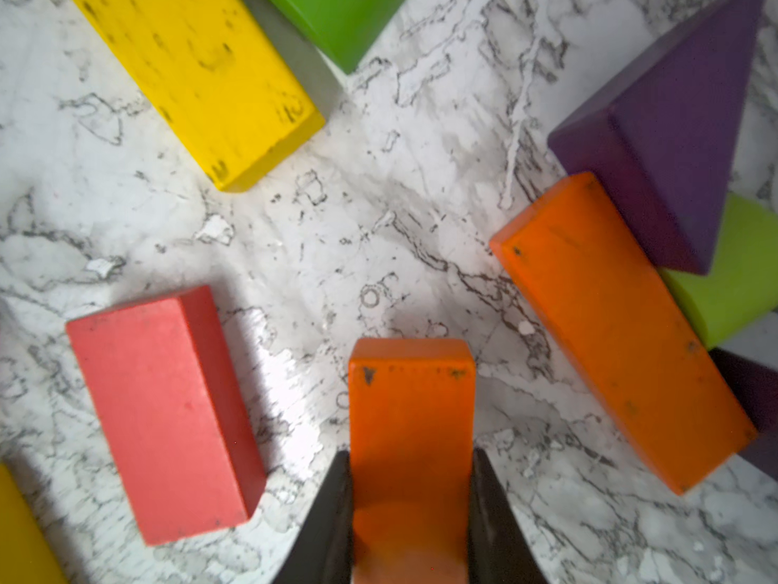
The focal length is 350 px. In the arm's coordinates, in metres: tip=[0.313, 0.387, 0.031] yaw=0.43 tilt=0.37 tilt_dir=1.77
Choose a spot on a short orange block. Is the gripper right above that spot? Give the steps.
Short orange block: pixel (412, 406)
Spot straight below the gripper: (412, 478)
Offset right in the image ≈ -0.001 m
Offset up in the image ≈ 0.025 m
Image right, in the arm's axes = (cos(yaw), sin(yaw)) = (cos(0.43), sin(0.43)) = (0.909, 0.417)
Image up, in the arm's axes = (-sin(yaw), cos(yaw)) = (-0.417, 0.909)
Move = offset right · image right + offset up · image up = -0.001 · (0.909, 0.417) + 0.025 · (-0.417, 0.909) = (-0.011, 0.022) m
New position = tip + move = (0.313, 0.387) + (-0.011, 0.022) = (0.302, 0.409) m
Distance to move = √((-0.011)² + 0.022²) = 0.025 m
Lined up (within 0.02 m)? 0.025 ≥ 0.02, so no
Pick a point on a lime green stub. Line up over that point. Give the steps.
Lime green stub: pixel (741, 274)
Spot straight below the gripper: (412, 478)
Offset right in the image ≈ 0.084 m
Offset up in the image ≈ 0.052 m
Image right, in the arm's axes = (cos(yaw), sin(yaw)) = (cos(0.43), sin(0.43)) = (0.909, 0.417)
Image up, in the arm's axes = (-sin(yaw), cos(yaw)) = (-0.417, 0.909)
Move = offset right · image right + offset up · image up = 0.084 · (0.909, 0.417) + 0.052 · (-0.417, 0.909) = (0.055, 0.082) m
New position = tip + move = (0.313, 0.387) + (0.055, 0.082) = (0.368, 0.469) m
Distance to move = √(0.055² + 0.082²) = 0.099 m
Already lined up (within 0.02 m)? 0.099 ≥ 0.02, so no
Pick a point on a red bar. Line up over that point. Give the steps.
Red bar: pixel (162, 411)
Spot straight below the gripper: (412, 478)
Offset right in the image ≈ -0.064 m
Offset up in the image ≈ 0.018 m
Image right, in the arm's axes = (cos(yaw), sin(yaw)) = (cos(0.43), sin(0.43)) = (0.909, 0.417)
Image up, in the arm's axes = (-sin(yaw), cos(yaw)) = (-0.417, 0.909)
Move = offset right · image right + offset up · image up = -0.064 · (0.909, 0.417) + 0.018 · (-0.417, 0.909) = (-0.066, -0.010) m
New position = tip + move = (0.313, 0.387) + (-0.066, -0.010) = (0.247, 0.377) m
Distance to move = √((-0.066)² + (-0.010)²) = 0.067 m
Already lined up (within 0.02 m)? 0.067 ≥ 0.02, so no
